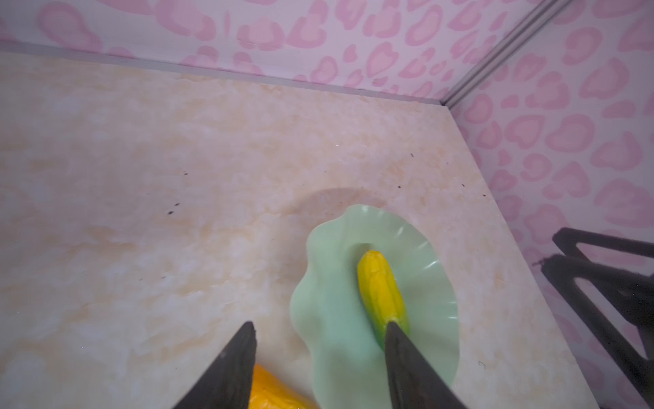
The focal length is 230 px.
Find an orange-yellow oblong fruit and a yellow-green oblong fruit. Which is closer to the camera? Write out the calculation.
Orange-yellow oblong fruit: pixel (271, 395), depth ≈ 20.9 cm
Yellow-green oblong fruit: pixel (378, 287), depth ≈ 28.8 cm
Comparison: 20.9 < 28.8
Closer to the camera: orange-yellow oblong fruit
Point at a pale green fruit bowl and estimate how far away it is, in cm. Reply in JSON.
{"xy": [330, 321], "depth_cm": 29.1}
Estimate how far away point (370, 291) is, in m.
0.289
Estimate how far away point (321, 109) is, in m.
0.439
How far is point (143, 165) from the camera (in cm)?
28.1
